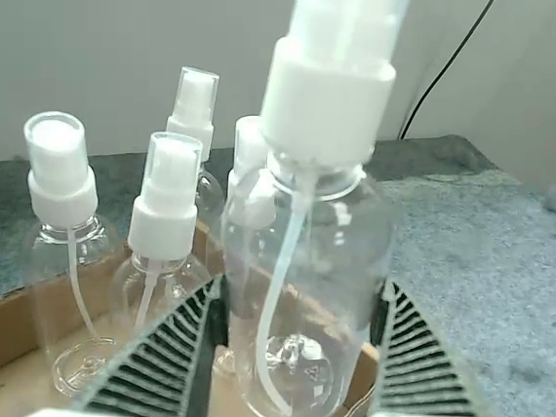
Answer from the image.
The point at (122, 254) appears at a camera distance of 19.5 centimetres.
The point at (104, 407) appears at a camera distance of 8.0 centimetres.
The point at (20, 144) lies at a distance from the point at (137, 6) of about 16.1 centimetres.
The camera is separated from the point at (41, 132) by 14.6 centimetres.
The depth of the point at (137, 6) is 36.4 centimetres.
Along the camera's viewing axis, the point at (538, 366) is 27.0 centimetres out.
